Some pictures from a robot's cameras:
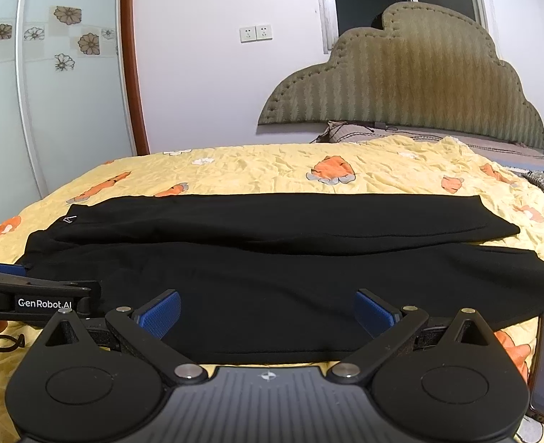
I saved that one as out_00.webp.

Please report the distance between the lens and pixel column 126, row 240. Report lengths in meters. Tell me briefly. 0.332 m.
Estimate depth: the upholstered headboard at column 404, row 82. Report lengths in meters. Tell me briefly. Maybe 1.194 m.
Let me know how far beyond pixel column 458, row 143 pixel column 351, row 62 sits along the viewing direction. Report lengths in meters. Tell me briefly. About 0.375 m further away.
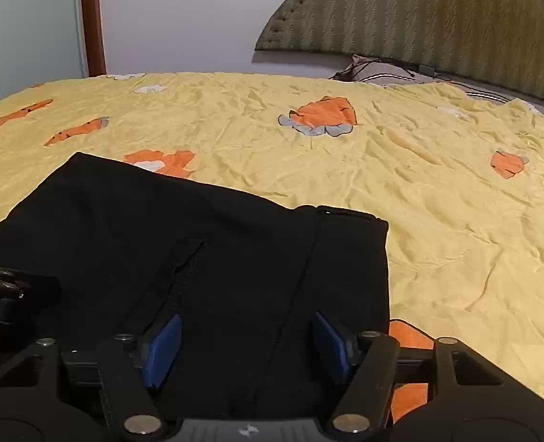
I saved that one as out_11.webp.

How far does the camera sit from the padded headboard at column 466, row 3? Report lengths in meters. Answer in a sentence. That's 1.014 m.
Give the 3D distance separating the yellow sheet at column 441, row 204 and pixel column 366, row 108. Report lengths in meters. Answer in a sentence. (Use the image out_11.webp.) That's roughly 0.296 m.
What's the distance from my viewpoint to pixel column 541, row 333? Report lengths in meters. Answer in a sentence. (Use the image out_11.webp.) It's roughly 0.168 m from the lens.
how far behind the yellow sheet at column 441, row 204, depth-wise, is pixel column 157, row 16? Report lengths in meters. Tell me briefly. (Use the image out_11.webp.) Something like 0.980 m.
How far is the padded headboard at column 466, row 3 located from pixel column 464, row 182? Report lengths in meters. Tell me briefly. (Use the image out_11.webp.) About 1.178 m, straight-line.
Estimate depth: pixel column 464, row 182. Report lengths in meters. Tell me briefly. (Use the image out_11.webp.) Approximately 0.326 m.
